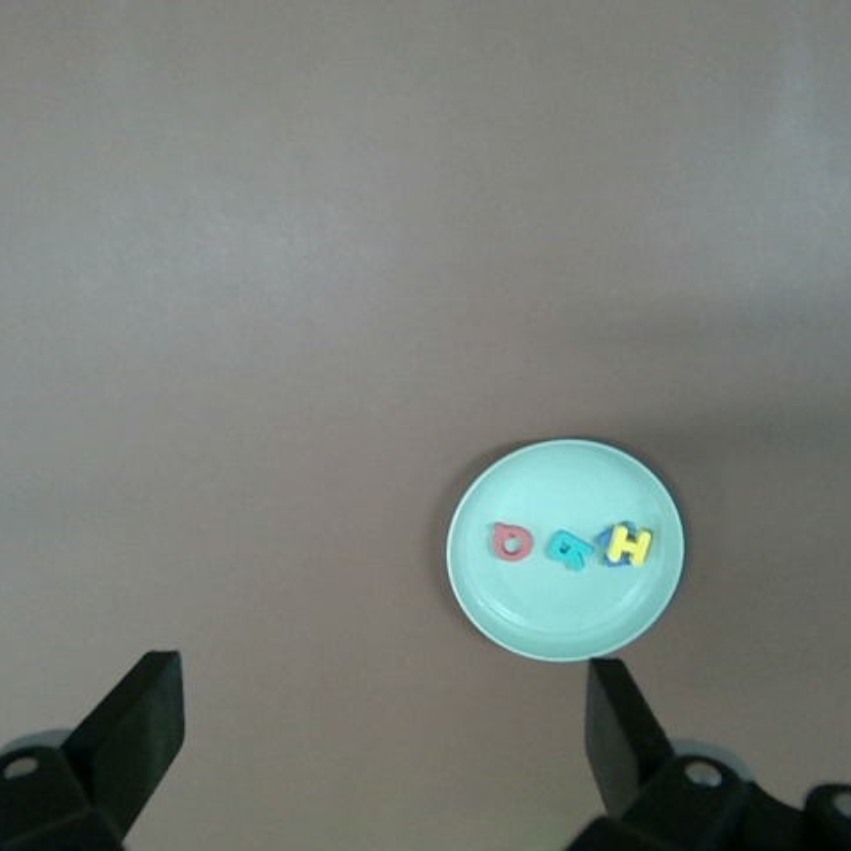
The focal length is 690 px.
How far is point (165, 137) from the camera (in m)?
0.546
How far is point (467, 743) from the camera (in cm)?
65.1
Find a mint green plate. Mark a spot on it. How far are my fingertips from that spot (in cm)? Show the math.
Where the fingertips would meet: pixel (386, 692), depth ≈ 16.4 cm
Mint green plate: pixel (539, 584), depth ≈ 61.0 cm
Forward = object depth − fingertip depth = 61.0 − 16.4 = 44.6 cm
Right of the fingertips ≈ 10.8 cm
Down from the fingertips ≈ 7.2 cm
Total distance = √(forward² + right² + down²) = √(44.6² + 10.8² + 7.2²) = 46.5 cm
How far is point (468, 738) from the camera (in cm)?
64.9
